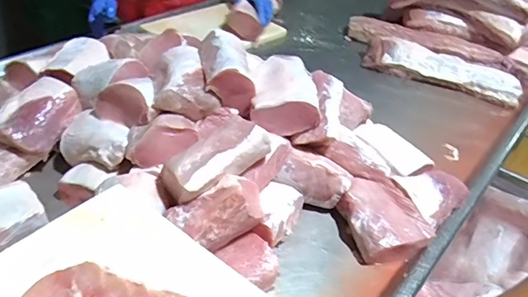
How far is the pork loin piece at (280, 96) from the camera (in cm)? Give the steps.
Edges: (283, 55), (283, 136)
Physical size ≈ 15.5 cm
Size in pixels = 136 - 55 = 81 px
Focal length ≈ 450 px
Distance = focal length × physical size / size in pixels = 450 × 15.5 / 81 = 86.1 cm
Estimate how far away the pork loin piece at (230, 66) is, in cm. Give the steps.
Edges: (221, 29), (242, 115)
Physical size ≈ 17.1 cm
Size in pixels = √((242 - 221)² + (115 - 29)²) = 89 px
Distance = focal length × physical size / size in pixels = 450 × 17.1 / 89 = 86.5 cm
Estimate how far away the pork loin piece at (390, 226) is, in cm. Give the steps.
Edges: (353, 178), (413, 254)
Physical size ≈ 18.0 cm
Size in pixels = √((413 - 353)² + (254 - 178)²) = 97 px
Distance = focal length × physical size / size in pixels = 450 × 18.0 / 97 = 83.5 cm
